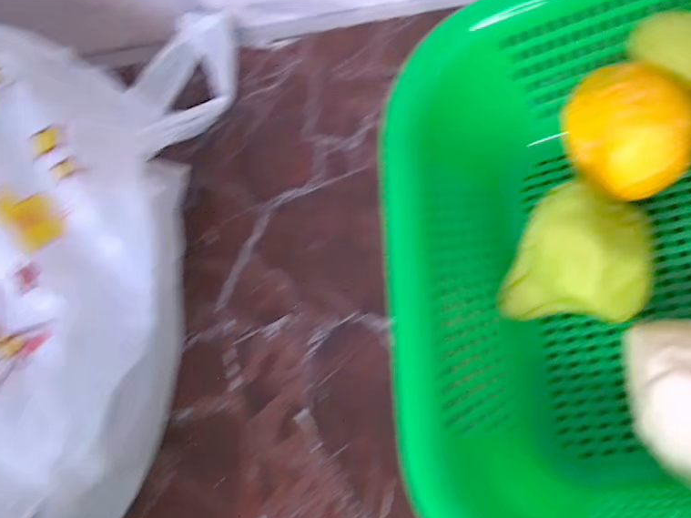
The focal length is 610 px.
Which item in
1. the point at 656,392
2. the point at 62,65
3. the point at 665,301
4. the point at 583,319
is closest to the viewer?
the point at 656,392

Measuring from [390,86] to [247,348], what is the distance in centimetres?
20.4

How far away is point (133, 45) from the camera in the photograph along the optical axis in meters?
0.63

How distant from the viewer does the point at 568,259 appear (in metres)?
0.28

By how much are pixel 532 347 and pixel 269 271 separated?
0.682 feet

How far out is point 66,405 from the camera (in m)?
0.38

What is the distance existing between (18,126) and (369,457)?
0.941 ft

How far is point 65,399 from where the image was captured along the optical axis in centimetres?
37.6

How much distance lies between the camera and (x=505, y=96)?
34.0 cm

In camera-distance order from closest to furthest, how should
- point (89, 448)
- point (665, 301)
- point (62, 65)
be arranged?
1. point (665, 301)
2. point (89, 448)
3. point (62, 65)

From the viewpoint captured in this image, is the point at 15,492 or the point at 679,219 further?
the point at 15,492

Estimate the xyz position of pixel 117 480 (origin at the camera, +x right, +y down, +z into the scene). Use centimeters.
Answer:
(-14.4, 13.7, 45.7)

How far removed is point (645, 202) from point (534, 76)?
9.4cm

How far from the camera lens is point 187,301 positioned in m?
0.51

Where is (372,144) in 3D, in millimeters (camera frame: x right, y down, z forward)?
(23, -78, 448)

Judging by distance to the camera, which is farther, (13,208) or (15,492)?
(15,492)

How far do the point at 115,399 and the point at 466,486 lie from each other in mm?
216

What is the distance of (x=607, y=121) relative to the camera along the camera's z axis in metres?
0.29

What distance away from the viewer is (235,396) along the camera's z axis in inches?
18.14

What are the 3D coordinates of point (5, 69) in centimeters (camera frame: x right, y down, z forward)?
(-21.0, -11.5, 45.0)

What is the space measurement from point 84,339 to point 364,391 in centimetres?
16.2

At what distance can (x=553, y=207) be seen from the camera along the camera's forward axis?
0.959 feet
